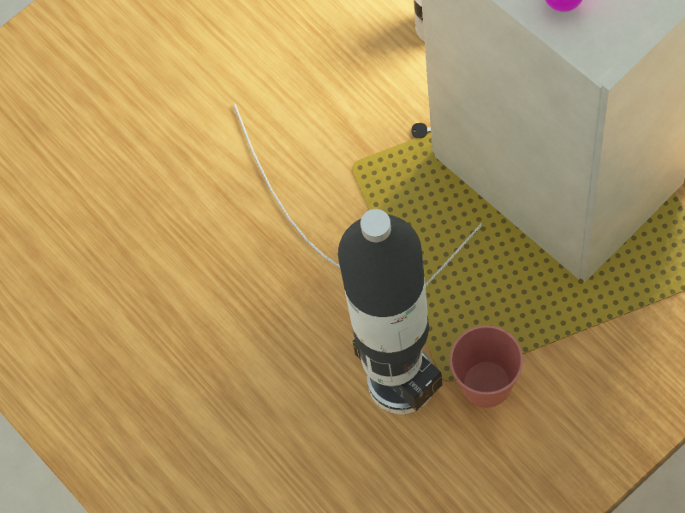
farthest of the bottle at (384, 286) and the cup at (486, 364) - the cup
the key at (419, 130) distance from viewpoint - 2.5 metres
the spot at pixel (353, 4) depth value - 2.6 metres
